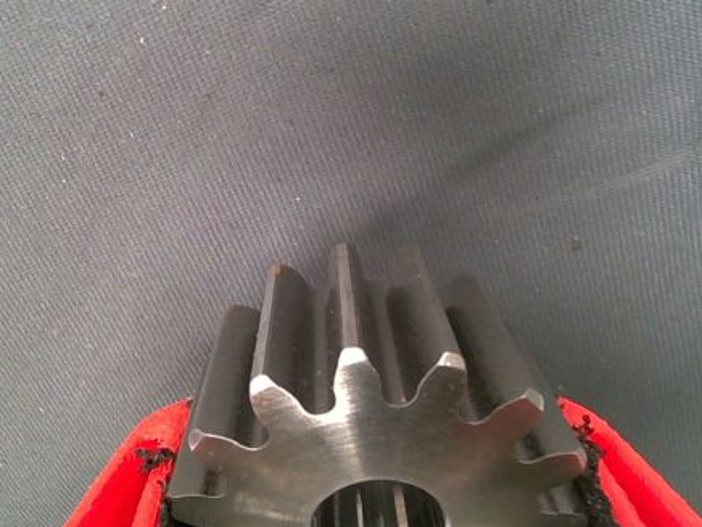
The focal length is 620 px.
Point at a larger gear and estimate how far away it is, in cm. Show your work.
Pixel: (380, 463)
Opposite edges: (185, 444), (578, 444)
Apparent size = 578 - 185 = 393 px
Physical size: about 4.4 cm
Distance from the camera = focal length * physical size / apparent size = 620 * 4.4 / 393 = 6.9 cm
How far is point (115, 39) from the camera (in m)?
0.111
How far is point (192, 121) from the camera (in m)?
0.117
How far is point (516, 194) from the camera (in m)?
0.121
